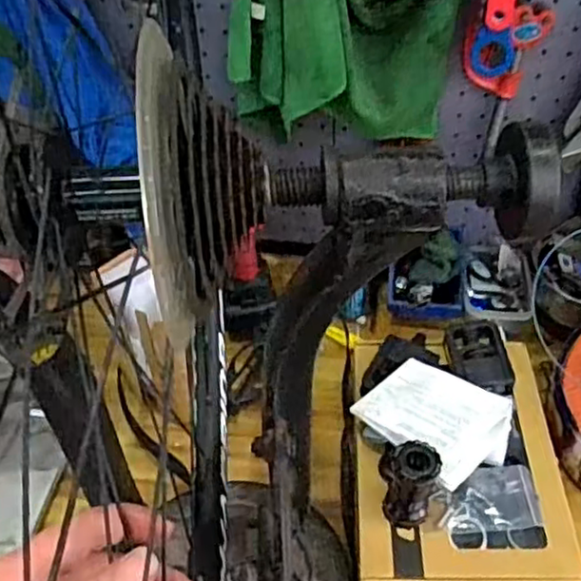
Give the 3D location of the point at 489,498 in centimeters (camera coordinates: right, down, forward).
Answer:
(21.0, 21.9, 70.0)

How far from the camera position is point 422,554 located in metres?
0.670

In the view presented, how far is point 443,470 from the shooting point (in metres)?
0.672

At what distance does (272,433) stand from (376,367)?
38.9 cm

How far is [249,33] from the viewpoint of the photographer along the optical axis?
78.9cm

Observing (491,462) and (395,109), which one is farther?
(395,109)

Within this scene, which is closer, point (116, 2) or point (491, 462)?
point (491, 462)

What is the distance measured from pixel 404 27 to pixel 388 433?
1.461 ft

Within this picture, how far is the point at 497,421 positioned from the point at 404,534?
152mm

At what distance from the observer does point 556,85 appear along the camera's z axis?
82.8cm

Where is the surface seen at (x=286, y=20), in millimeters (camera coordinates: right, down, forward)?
(-2, -297, 772)

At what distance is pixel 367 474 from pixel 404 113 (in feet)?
1.401

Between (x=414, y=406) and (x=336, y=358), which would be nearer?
(x=414, y=406)

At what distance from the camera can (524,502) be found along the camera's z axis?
0.689 metres

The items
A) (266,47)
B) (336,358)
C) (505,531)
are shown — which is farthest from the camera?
(336,358)

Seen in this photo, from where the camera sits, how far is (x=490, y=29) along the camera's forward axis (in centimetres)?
74.2

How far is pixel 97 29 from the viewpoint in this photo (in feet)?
2.839

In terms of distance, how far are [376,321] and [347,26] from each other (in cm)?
40.3

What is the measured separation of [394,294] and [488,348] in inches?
7.21

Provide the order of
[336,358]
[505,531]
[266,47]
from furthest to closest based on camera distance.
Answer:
[336,358], [266,47], [505,531]

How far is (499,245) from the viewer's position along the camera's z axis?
968 mm

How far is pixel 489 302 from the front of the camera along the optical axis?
0.985 meters

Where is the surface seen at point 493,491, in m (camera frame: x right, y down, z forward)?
(0.217, 0.214, 0.707)
